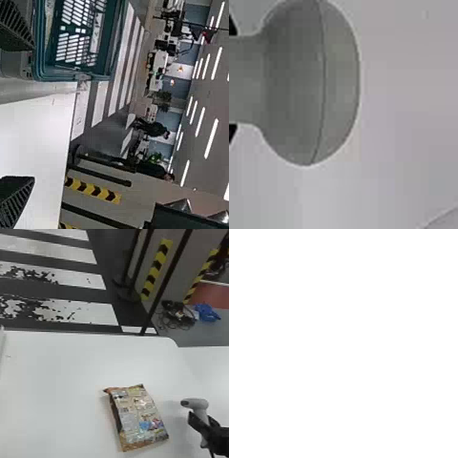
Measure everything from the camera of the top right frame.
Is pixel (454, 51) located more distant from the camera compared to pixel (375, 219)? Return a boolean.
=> True
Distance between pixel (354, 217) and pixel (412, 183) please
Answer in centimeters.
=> 7.4 cm.
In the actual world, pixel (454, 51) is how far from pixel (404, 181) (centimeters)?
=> 13.6 cm.
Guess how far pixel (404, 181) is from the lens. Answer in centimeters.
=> 38.3 cm.
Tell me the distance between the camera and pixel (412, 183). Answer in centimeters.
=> 39.3 cm.
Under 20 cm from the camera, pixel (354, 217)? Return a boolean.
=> False
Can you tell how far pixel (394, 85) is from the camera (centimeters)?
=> 36.8 cm.
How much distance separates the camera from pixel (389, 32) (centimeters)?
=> 35.9 cm.
